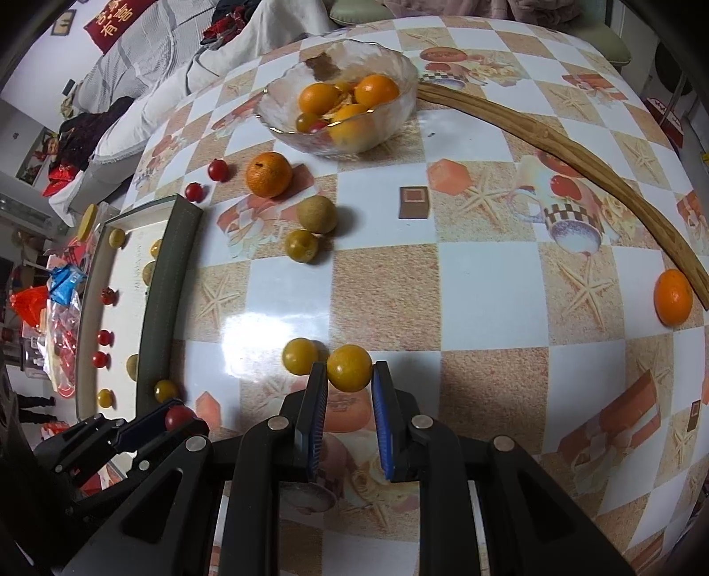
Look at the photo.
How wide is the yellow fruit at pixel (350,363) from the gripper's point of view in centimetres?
Width-wise, the yellow fruit at pixel (350,363) comes in at 1.9 centimetres.
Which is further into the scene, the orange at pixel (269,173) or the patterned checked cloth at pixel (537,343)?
Of the orange at pixel (269,173) and the patterned checked cloth at pixel (537,343), the one with the larger depth is the orange.
